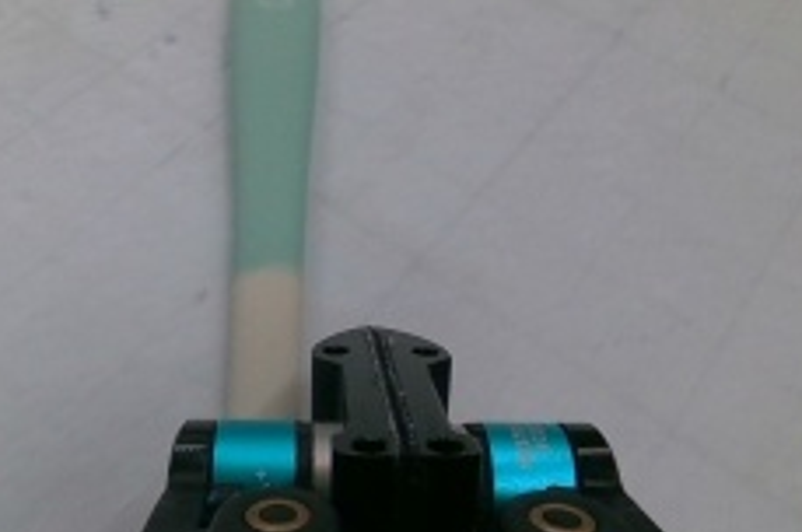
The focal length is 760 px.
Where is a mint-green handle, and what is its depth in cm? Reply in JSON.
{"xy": [271, 8], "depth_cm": 15.8}
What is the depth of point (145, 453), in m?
0.110
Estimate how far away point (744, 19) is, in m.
0.172
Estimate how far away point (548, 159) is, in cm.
14.5
